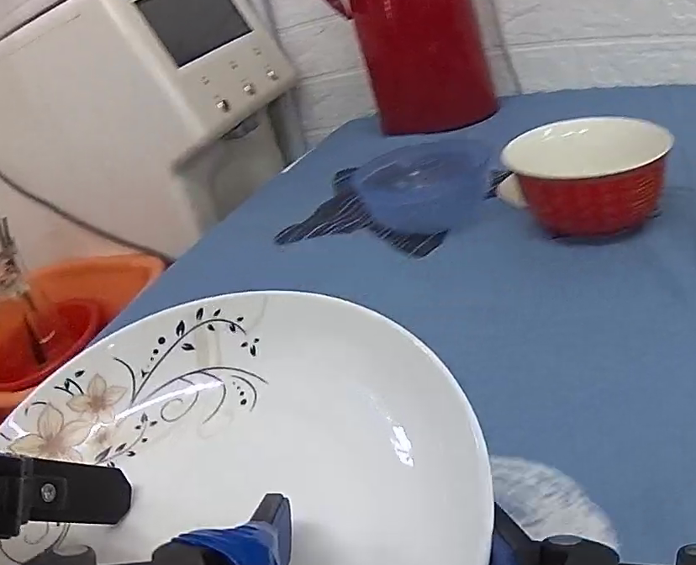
the surface at (x=399, y=109) distance from lens: 0.657 m
the surface at (x=545, y=166)/the surface at (x=212, y=169) farther from lens: the surface at (x=212, y=169)
the surface at (x=146, y=90) depth: 0.630 m
camera range to the surface at (x=208, y=368): 0.192 m
depth diff the surface at (x=518, y=102) - the surface at (x=553, y=189): 0.337 m
